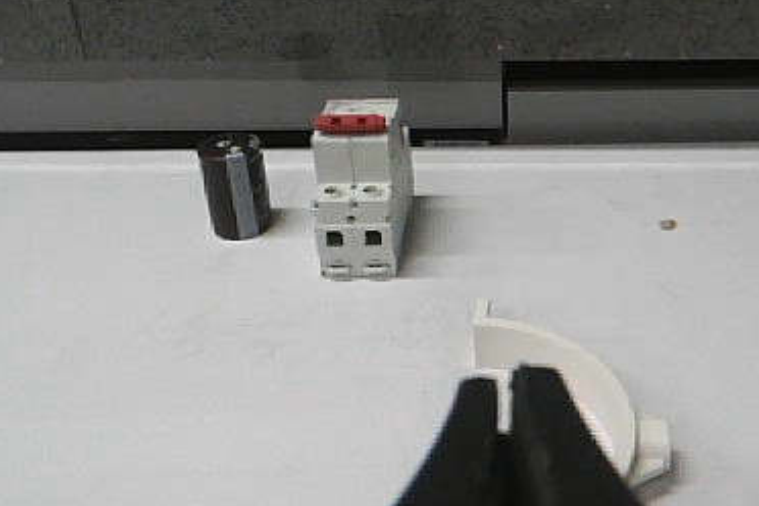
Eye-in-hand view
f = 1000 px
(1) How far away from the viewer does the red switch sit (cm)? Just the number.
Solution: 44.9
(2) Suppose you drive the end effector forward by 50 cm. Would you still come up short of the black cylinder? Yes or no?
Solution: No
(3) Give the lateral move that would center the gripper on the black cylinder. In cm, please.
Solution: 13.6 left
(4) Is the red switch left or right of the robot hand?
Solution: left
